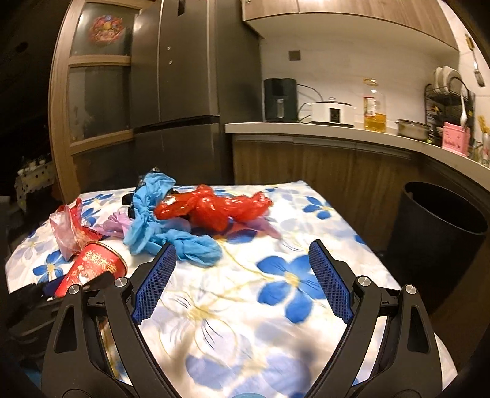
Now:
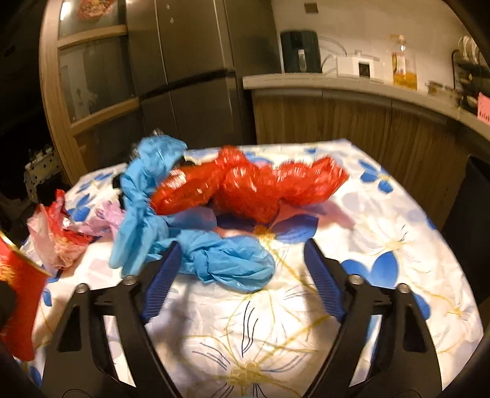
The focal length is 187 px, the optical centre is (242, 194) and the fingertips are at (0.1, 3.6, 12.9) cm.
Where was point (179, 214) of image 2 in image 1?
[169, 220]
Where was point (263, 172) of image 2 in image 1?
[220, 200]
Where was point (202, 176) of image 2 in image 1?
[184, 199]
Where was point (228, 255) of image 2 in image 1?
[195, 242]
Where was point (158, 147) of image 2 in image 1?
[157, 180]
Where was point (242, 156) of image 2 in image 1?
[209, 191]
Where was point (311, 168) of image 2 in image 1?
[250, 199]
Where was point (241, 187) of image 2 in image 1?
[206, 208]
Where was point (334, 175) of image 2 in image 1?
[263, 203]
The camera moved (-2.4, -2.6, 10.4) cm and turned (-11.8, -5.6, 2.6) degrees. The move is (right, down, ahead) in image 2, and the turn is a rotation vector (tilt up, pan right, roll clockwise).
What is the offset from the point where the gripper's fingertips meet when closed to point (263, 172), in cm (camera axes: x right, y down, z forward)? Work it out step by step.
In image 1: (220, 200)
Lens distortion: too large to triangulate
Depth ≈ 14.9 cm
Right of the camera = (x - centre x) × depth / focal length = (263 - 242) × 14.9 / 187 = 1.7 cm
Down from the camera = (y - centre y) × depth / focal length = (172 - 194) × 14.9 / 187 = -1.8 cm
Offset = (right, down, depth) - fingertips = (1.7, -1.8, 14.9) - (0.1, 3.6, 12.9) = (1.6, -5.4, 2.0) cm
Between the fingers? no
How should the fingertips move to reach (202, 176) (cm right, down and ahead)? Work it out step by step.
In image 1: (184, 199)
Lens distortion: too large to triangulate
Depth ≈ 13.8 cm
Right of the camera = (x - centre x) × depth / focal length = (202 - 242) × 13.8 / 187 = -3.0 cm
Down from the camera = (y - centre y) × depth / focal length = (176 - 194) × 13.8 / 187 = -1.3 cm
Offset = (right, down, depth) - fingertips = (-3.0, -1.3, 13.8) - (0.1, 3.6, 12.9) = (-3.1, -4.9, 0.9) cm
Between the fingers? no
